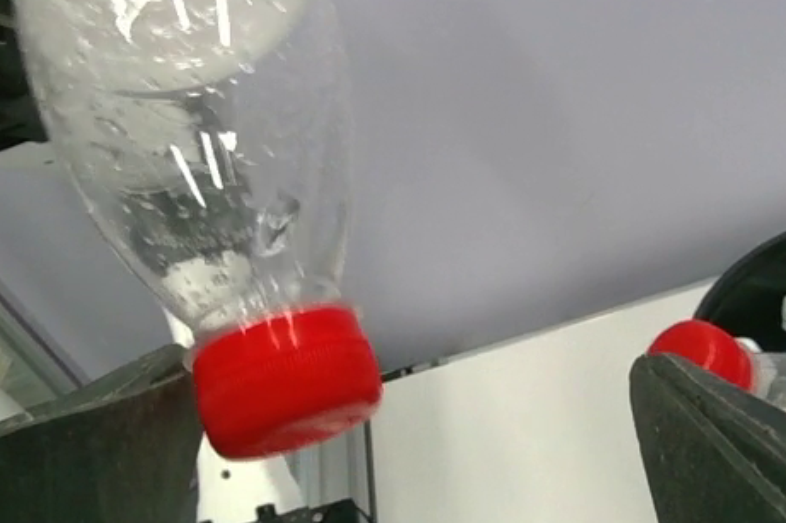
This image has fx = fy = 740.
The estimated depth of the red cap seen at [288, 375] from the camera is 11.3 centimeters.
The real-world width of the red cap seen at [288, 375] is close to 2.9 centimeters.
